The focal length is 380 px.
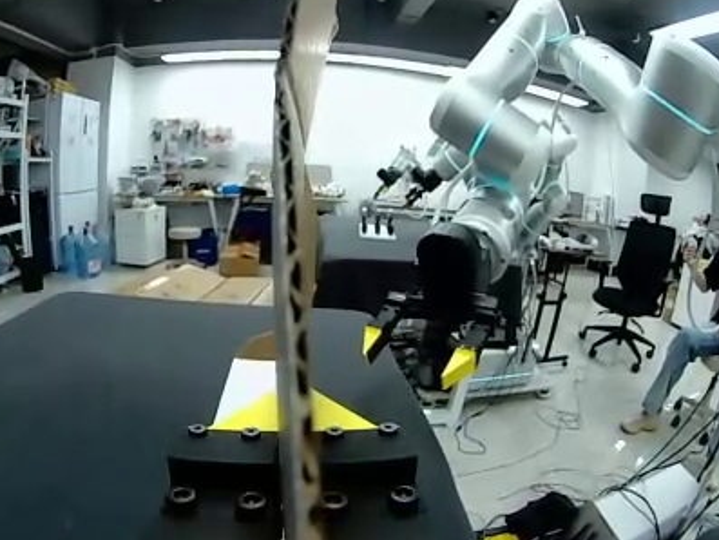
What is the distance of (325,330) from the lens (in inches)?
25.30

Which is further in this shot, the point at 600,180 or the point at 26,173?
the point at 600,180

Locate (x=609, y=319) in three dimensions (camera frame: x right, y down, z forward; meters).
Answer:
(2.433, 0.489, 3.097)

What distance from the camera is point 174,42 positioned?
373.7cm

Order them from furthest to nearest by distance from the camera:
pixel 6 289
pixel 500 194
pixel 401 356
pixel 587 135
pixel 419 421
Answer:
pixel 587 135 > pixel 6 289 > pixel 401 356 > pixel 500 194 > pixel 419 421

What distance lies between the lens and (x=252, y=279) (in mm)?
1766

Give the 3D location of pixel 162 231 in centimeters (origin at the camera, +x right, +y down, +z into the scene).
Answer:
(-211.5, -41.7, 372.3)

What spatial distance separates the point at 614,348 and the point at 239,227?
3995mm

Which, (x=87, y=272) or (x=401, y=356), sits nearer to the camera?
(x=401, y=356)

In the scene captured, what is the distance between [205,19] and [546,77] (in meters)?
4.67

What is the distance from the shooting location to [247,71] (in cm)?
445.7

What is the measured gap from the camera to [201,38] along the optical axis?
3.79 metres

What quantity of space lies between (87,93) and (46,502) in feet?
17.02

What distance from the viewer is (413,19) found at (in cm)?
383.8

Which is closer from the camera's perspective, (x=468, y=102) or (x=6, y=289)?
(x=468, y=102)

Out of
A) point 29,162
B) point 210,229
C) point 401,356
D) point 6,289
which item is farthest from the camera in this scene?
point 210,229

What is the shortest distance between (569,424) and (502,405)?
38.2 centimetres

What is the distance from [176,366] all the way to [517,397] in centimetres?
183.9

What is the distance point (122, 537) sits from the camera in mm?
190

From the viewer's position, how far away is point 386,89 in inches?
188.93

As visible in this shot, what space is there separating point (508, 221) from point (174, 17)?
5069mm

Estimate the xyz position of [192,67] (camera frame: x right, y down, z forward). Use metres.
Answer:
(-2.169, -2.765, 4.313)

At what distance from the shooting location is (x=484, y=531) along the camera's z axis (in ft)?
3.17
